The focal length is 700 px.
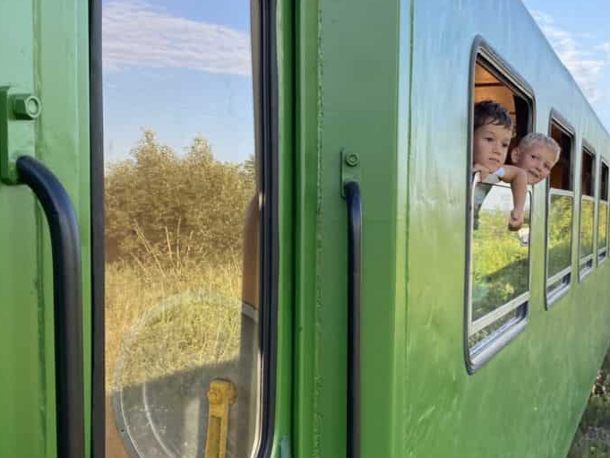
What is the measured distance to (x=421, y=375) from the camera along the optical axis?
1780mm

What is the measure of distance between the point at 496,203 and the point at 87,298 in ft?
7.22

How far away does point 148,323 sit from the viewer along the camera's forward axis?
1.16 metres

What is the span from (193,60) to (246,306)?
49cm

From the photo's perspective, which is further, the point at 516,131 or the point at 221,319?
the point at 516,131

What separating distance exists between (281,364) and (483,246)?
1363 millimetres

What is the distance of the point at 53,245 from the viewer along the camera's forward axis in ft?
2.62

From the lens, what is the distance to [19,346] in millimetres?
841

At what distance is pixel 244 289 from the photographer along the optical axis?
1419 millimetres

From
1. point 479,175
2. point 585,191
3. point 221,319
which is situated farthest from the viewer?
point 585,191

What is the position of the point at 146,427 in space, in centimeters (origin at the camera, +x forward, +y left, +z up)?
(118, 26, -33)

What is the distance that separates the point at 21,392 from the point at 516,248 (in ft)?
8.77

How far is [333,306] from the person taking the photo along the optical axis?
154cm

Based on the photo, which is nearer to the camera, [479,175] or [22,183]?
[22,183]

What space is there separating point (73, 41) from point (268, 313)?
0.69 meters

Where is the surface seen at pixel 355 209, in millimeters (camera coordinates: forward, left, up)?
(1468, -106, 41)

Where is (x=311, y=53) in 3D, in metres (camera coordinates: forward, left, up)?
(1.54, -0.02, 0.38)

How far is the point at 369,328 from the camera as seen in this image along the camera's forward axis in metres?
1.59

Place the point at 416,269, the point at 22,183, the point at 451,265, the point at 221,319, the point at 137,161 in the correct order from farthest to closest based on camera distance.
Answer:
the point at 451,265
the point at 416,269
the point at 221,319
the point at 137,161
the point at 22,183

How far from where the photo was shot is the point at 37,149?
0.87 m

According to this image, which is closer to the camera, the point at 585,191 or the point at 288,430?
the point at 288,430

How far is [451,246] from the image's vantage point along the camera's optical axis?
2.07 m

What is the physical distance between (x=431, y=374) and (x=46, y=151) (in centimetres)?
127
